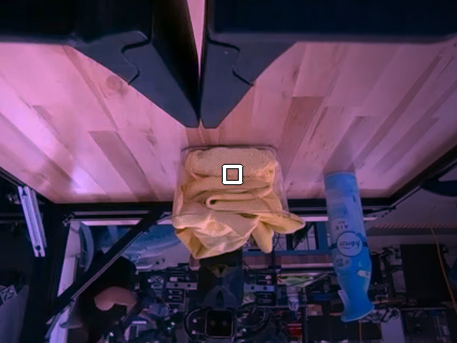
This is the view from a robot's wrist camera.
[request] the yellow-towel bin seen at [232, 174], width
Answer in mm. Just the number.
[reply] 164
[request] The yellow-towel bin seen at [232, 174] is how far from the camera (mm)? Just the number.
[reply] 495
